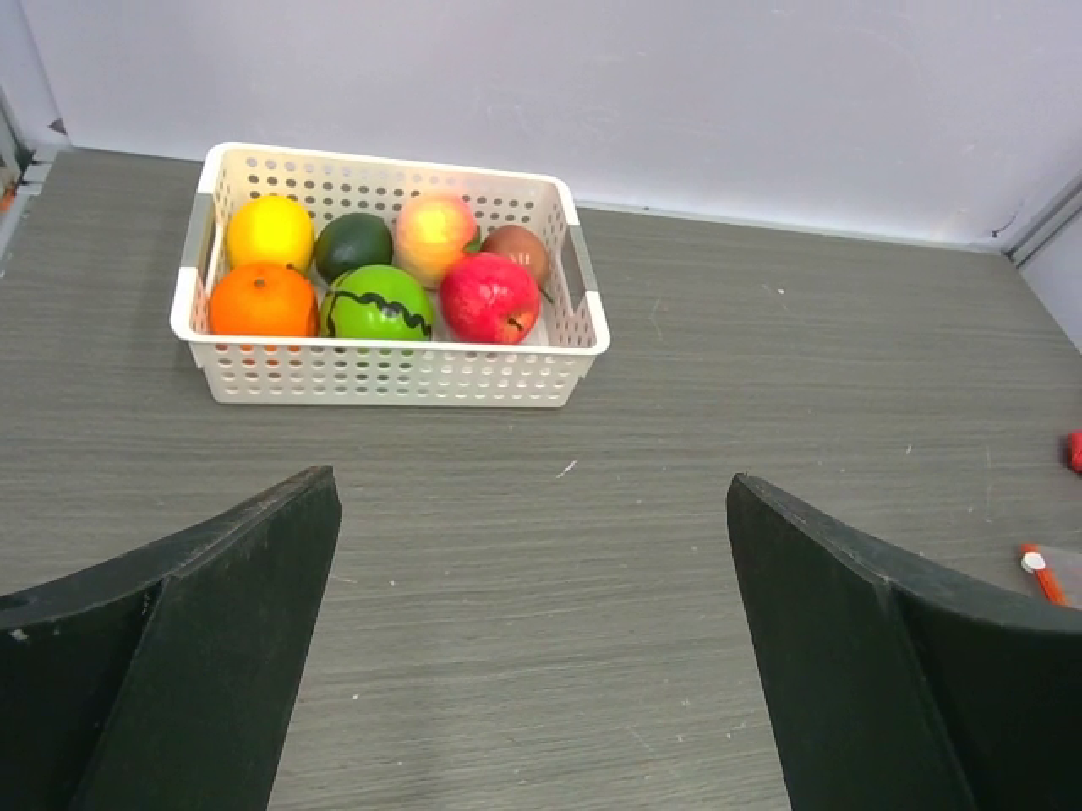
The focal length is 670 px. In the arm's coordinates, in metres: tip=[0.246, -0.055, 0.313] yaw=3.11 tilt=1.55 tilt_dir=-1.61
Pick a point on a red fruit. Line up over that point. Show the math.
Red fruit: at (491, 299)
Spot straight below the gripper: (415, 749)
Error right in the picture ≈ 0.016 m
Error up in the picture ≈ 0.300 m
Picture right, in the arm's axes = (cos(yaw), sin(yaw)) = (cos(3.11), sin(3.11)) = (-1.000, 0.032)
Picture up, in the arm's axes = (-sin(yaw), cos(yaw)) = (-0.032, -1.000)
Move = error right * picture right + error up * picture up = 0.016 * (-1.000, 0.032) + 0.300 * (-0.032, -1.000) = (-0.026, -0.299) m
New position = tip + move = (0.246, -0.055) + (-0.026, -0.299) = (0.220, -0.354) m
Length of the move = sqrt((-0.026)^2 + (-0.299)^2) = 0.300 m
Lined up before the move (within 0.02 m)? 0.300 >= 0.02, so no
